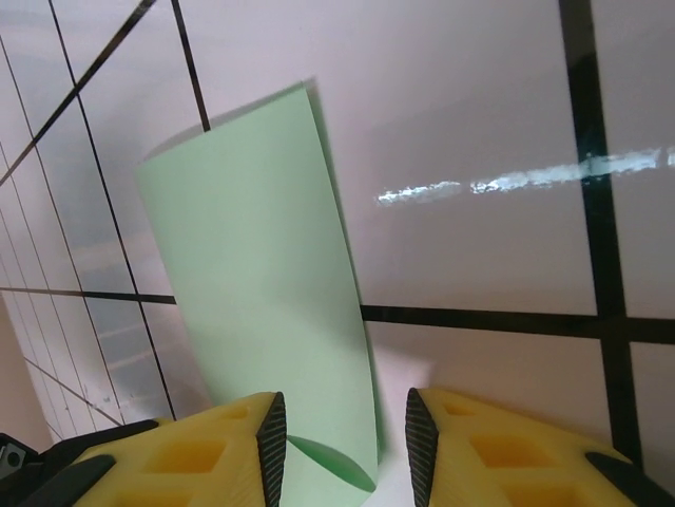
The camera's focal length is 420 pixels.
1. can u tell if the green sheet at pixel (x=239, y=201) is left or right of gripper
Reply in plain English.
My answer: left.
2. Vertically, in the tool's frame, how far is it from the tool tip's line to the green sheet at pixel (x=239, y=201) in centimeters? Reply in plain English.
Estimate: 3.2 cm up.
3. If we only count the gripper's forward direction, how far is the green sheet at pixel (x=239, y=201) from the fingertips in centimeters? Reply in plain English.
About 5.0 cm along the axis.
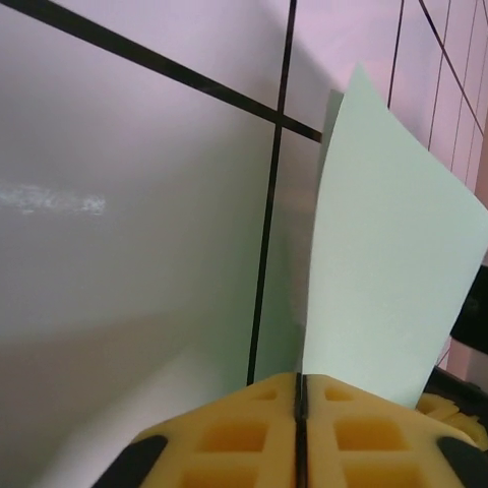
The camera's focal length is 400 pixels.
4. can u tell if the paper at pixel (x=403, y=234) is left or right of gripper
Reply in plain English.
My answer: right.
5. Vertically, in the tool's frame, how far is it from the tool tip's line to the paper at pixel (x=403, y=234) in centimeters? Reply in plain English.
Estimate: 2.3 cm up.
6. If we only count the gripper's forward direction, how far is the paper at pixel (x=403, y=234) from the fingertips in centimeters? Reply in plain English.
About 3.9 cm along the axis.
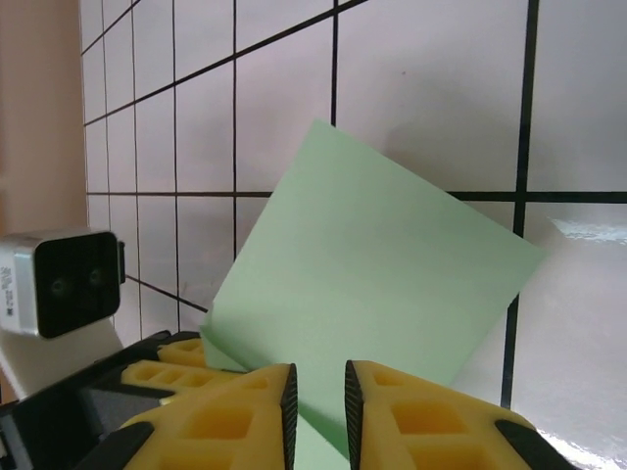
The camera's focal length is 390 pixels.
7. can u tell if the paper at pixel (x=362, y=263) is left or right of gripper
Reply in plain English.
My answer: right.
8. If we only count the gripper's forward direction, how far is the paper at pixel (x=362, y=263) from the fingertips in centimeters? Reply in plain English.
About 5.7 cm along the axis.
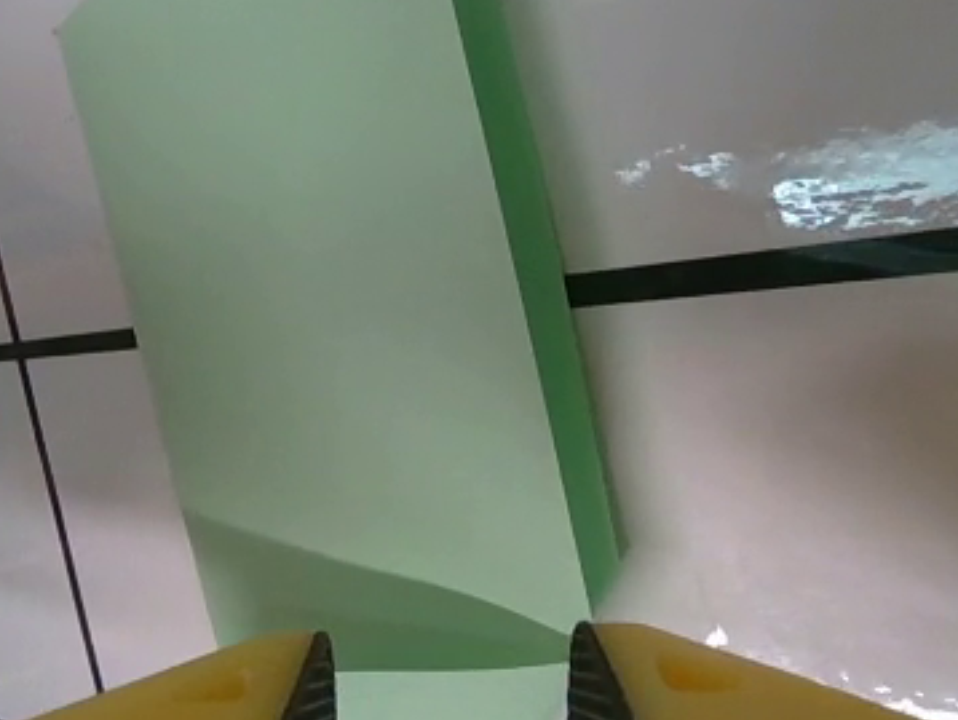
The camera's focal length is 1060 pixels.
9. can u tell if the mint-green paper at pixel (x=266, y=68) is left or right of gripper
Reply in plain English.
My answer: left.
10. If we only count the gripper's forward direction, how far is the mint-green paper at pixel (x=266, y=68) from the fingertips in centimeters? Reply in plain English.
About 8.4 cm along the axis.
